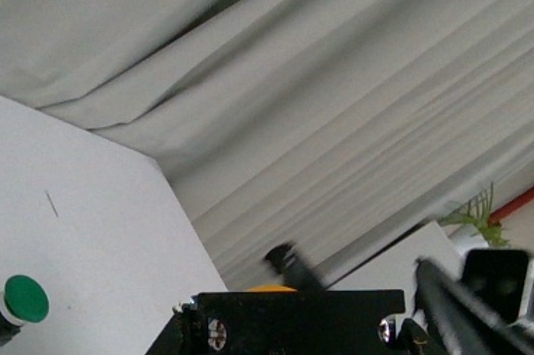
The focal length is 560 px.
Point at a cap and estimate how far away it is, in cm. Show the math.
Position in the image: (27, 298)
Endpoints: (26, 277), (26, 320)
Size in pixels = 320 - 277 = 43 px
Actual size: about 3.2 cm
Depth = focal length * actual size / size in pixels = 560 * 3.2 / 43 = 41.7 cm
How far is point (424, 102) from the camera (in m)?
1.210
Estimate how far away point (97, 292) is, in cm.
62.0
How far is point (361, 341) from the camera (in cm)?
8.6
